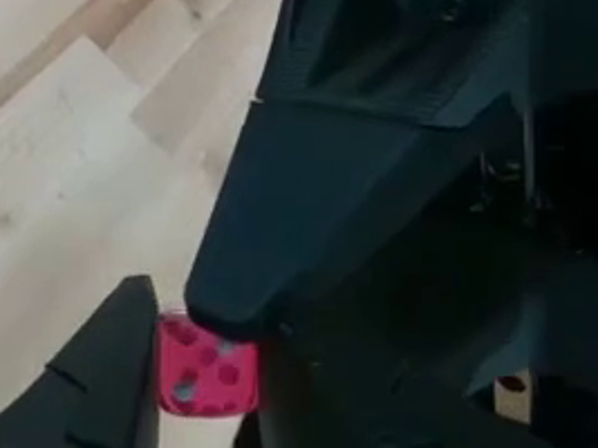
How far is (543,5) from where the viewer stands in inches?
4.12

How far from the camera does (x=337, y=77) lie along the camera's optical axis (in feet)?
0.362

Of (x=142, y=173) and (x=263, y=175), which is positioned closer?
(x=263, y=175)

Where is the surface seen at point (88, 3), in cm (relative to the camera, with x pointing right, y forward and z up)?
(-10.5, 34.9, 11.2)

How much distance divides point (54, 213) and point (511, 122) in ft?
0.738

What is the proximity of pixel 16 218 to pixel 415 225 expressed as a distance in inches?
7.37

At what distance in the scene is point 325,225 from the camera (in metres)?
0.093

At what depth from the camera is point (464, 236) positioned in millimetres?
147

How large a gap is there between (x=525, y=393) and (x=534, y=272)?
0.048 metres

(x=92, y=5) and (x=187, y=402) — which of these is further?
(x=92, y=5)

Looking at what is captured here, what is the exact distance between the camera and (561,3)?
0.343 feet

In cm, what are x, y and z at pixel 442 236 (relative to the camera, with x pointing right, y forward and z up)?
(2.6, 14.7, -0.2)

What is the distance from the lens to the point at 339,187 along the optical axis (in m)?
0.095

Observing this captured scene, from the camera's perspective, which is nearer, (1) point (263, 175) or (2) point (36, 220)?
(1) point (263, 175)

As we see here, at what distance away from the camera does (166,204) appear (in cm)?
33.6

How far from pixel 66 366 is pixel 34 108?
0.257 metres

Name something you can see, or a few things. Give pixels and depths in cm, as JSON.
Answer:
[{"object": "small pink-red die", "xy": [207, 370], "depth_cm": 9.7}]

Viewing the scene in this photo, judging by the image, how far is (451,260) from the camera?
5.55 inches
